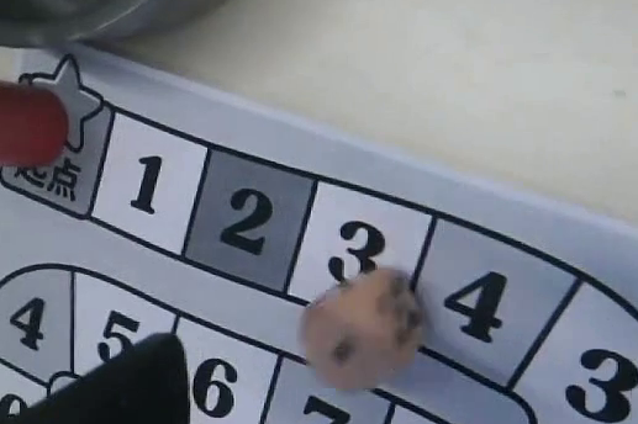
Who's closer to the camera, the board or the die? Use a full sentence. When the board and the die are compared by distance to the camera, the closer is the die.
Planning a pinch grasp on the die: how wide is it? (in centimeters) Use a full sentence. A grasp on the die requires a jaw opening of about 4.1 centimetres.
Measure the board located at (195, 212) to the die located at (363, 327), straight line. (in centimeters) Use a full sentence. The direct distance between the board located at (195, 212) and the die located at (363, 327) works out to 8.8 centimetres.
